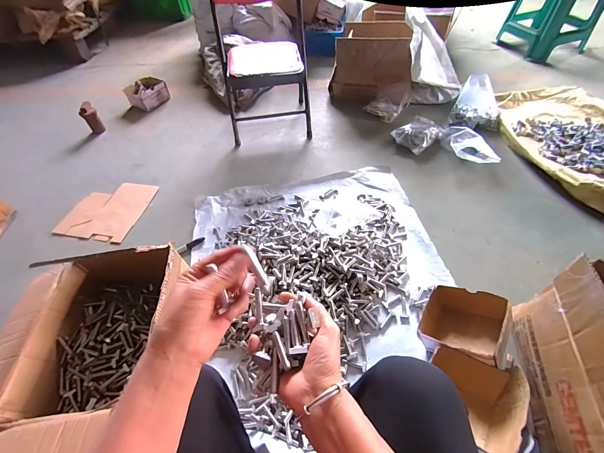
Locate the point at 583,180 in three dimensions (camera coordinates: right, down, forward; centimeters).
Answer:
(85.1, -14.0, 86.7)

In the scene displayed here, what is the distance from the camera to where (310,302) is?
34.3 cm

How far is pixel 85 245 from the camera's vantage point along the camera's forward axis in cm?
95.1

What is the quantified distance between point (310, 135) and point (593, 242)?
38.09 inches

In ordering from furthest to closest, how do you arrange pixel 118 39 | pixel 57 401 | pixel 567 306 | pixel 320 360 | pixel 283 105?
pixel 118 39 → pixel 283 105 → pixel 57 401 → pixel 567 306 → pixel 320 360

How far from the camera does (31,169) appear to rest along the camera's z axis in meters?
1.174

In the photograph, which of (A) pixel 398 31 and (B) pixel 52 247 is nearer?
(B) pixel 52 247

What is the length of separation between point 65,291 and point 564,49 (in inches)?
95.07

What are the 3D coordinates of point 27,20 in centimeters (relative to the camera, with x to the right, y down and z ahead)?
(-172.8, -129.9, 180.8)

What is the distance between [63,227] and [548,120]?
186.9 centimetres

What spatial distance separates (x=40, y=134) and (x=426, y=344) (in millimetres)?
1767

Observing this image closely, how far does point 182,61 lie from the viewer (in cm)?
182.9

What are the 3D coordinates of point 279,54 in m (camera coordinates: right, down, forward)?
(-0.089, -0.676, 1.123)

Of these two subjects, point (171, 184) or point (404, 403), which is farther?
point (171, 184)

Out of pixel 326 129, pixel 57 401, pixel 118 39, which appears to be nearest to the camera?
pixel 57 401

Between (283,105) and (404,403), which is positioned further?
(283,105)

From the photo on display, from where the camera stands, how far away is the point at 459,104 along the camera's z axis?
1113 millimetres

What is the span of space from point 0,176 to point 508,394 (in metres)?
1.736

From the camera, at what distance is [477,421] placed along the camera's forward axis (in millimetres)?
552

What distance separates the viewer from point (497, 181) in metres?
0.991

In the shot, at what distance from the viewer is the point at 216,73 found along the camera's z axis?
145.0 centimetres

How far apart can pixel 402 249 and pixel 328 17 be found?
1548 mm

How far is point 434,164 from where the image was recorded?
1066 millimetres
